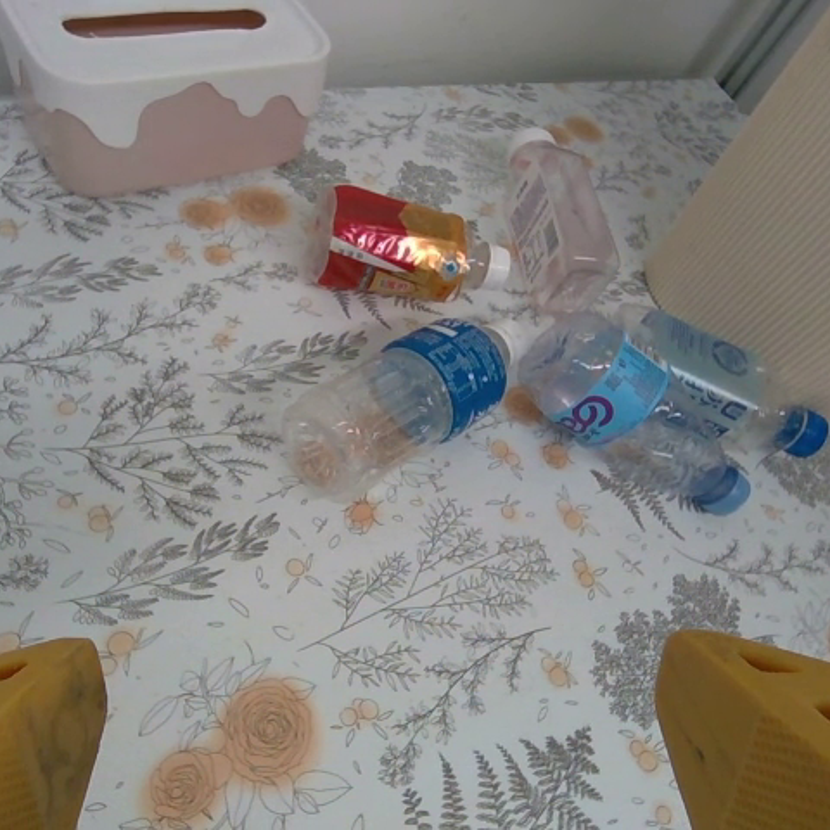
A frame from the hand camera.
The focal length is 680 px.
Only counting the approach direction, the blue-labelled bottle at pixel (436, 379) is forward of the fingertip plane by 26.5cm.
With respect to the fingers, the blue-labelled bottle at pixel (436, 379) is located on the right.
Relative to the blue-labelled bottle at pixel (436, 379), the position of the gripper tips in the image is lower.
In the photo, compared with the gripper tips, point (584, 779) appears lower.
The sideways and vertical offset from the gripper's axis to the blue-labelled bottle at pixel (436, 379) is 3.2cm right and 6.6cm down.
